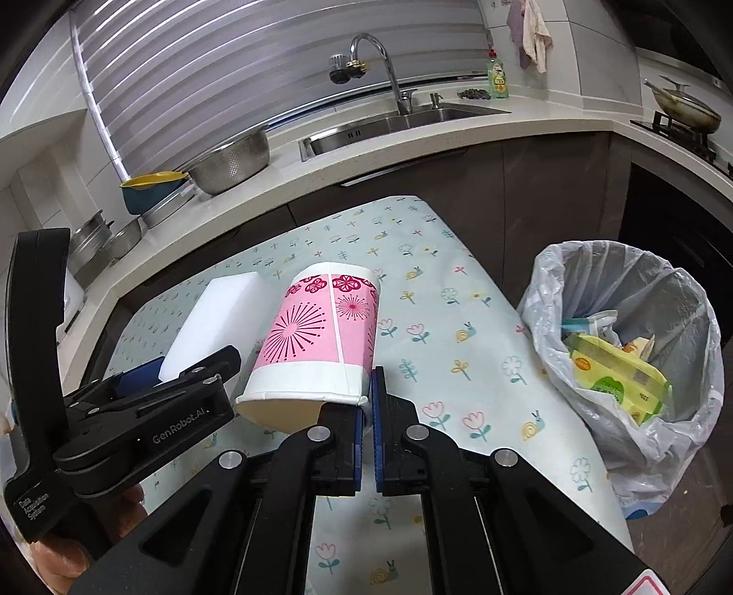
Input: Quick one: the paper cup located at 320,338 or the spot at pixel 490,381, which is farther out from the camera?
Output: spot at pixel 490,381
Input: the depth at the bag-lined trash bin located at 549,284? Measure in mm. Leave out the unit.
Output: 200
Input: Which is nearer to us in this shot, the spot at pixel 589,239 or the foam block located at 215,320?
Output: foam block located at 215,320
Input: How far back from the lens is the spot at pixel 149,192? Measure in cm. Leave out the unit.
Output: 65.0
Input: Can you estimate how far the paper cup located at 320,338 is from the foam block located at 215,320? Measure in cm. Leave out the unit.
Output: 9.8
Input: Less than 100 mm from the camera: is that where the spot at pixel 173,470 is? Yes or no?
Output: No.
